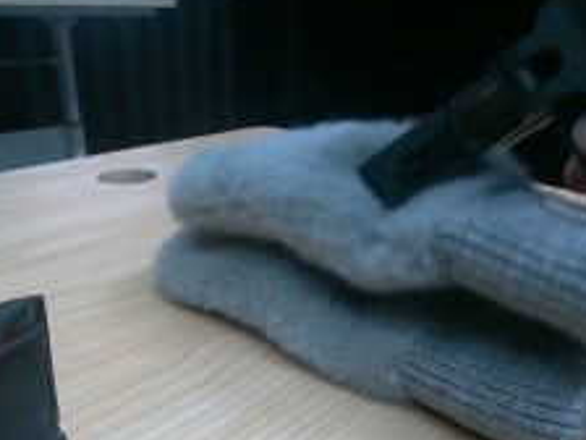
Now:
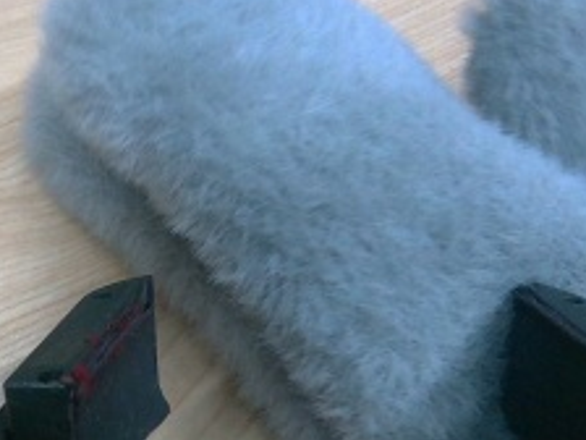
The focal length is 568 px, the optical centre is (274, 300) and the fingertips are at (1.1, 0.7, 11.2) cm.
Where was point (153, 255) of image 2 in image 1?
[228, 291]
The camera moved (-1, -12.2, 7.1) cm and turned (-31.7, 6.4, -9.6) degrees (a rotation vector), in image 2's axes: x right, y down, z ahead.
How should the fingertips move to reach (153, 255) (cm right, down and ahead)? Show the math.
Match in image 1: (228, 291)
Lens distortion: small
Without the rotation = (228, 291) rotated by (31.7, -6.4, 9.6) degrees = (180, -82)
Disparity in y = -82 - 255 = -337 px
Pixels from centre = -82 - 300 = -382 px
Depth = (focal length * move down - pixels from centre * move ahead) / disparity = (568 * (-12.2) - (-382) * 7.1) / (-337) = (-6929.6 - (-2712.2)) / (-337) = -4217.4 / (-337) = 12.5 cm
Right of the camera = (x - centre x) * depth / focal length = (153 - 274) * 12.5 / 568 = -2.7 cm
Down from the camera = (y - centre y) * depth / focal length = (255 - 300) * 12.5 / 568 = -1.0 cm
Offset = (right, down, depth) - fingertips = (-2.7, -1.0, 12.5) - (1.1, 0.7, 11.2) = (-3.8, -1.7, 1.3) cm
Between the fingers? no
